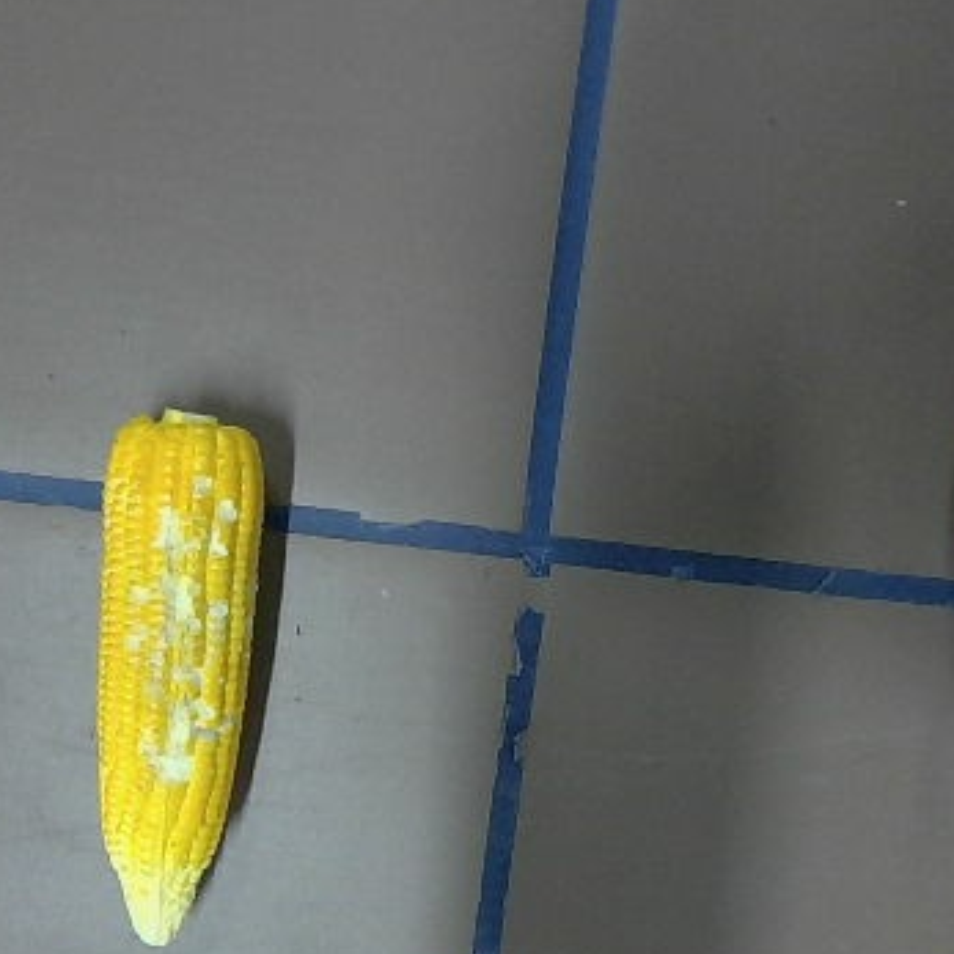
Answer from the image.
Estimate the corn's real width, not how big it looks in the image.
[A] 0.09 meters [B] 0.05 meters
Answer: [B] 0.05 meters
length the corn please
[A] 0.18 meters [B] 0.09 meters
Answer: [A] 0.18 meters
